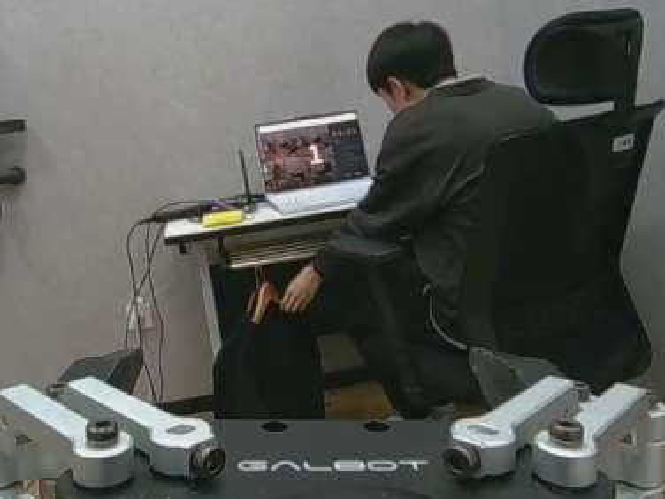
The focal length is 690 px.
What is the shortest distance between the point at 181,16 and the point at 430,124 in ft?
3.891

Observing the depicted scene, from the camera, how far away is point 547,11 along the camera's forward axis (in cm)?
210.2

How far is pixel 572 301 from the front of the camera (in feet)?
4.813

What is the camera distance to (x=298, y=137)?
2.205 m

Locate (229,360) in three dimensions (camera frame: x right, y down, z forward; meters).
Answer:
(-0.281, 0.297, 1.873)

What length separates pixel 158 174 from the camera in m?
2.323

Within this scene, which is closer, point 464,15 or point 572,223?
point 572,223

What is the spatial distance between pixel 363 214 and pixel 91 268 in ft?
3.892

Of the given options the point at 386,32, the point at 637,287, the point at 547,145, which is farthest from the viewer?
the point at 637,287

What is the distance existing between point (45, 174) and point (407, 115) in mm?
1362

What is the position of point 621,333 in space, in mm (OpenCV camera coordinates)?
(622, 179, 1561)

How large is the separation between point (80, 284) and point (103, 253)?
0.132 metres

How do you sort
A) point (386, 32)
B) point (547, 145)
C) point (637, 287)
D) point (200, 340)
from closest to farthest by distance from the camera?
point (547, 145), point (386, 32), point (637, 287), point (200, 340)

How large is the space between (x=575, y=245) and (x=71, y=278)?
167.1 cm

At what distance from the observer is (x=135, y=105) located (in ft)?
7.426

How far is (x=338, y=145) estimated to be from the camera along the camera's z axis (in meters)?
2.240

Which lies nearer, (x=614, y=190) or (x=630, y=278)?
(x=614, y=190)

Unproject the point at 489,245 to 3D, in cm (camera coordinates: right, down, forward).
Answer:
(27.8, -1.0, 126.5)

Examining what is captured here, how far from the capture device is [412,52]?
1.565m

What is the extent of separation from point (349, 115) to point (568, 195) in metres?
1.089

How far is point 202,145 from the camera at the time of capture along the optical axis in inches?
91.94

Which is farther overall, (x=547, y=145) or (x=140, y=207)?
(x=140, y=207)

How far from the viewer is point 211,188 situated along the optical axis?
7.769 feet
